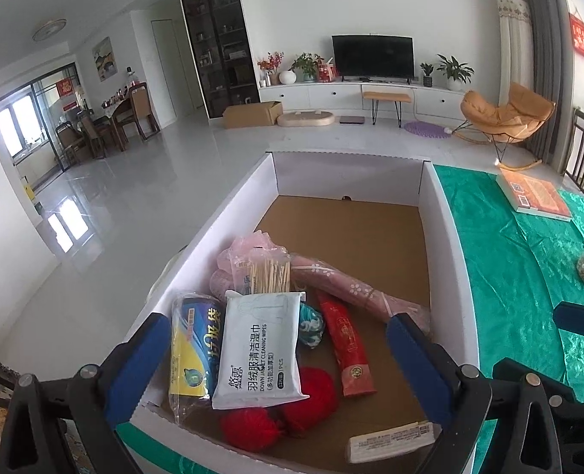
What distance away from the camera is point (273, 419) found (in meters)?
0.19

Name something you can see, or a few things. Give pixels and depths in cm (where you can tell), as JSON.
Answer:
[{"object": "white cardboard box", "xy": [451, 246], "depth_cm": 24.2}, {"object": "teal ball", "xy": [311, 325], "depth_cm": 25.6}, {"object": "orange book", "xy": [534, 195]}, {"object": "small flat carton", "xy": [391, 442]}, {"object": "red packet", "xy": [346, 350], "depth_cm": 24.2}, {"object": "pink folded umbrella", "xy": [342, 291], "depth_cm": 28.0}]

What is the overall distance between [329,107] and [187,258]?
9.225 feet

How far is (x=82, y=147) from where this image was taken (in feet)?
10.55

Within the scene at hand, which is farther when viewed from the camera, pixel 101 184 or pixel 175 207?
pixel 101 184

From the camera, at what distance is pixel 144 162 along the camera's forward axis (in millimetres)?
2635

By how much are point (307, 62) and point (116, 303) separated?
9.512ft

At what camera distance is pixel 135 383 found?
6.6 cm

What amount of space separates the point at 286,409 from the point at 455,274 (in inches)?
7.75

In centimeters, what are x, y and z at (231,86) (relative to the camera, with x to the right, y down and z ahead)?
(-74.0, -190.6, 287.2)

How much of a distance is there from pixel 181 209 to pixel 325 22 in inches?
97.87

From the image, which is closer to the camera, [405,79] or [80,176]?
[405,79]

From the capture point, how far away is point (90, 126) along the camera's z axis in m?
3.00

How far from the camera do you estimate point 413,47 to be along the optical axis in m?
2.02

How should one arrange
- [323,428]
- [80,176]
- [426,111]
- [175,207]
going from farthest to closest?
[80,176] → [426,111] → [175,207] → [323,428]

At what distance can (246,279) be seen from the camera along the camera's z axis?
27.0cm

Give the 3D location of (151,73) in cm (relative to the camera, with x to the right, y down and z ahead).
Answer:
(-209.3, -252.6, 301.2)

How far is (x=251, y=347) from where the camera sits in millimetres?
212
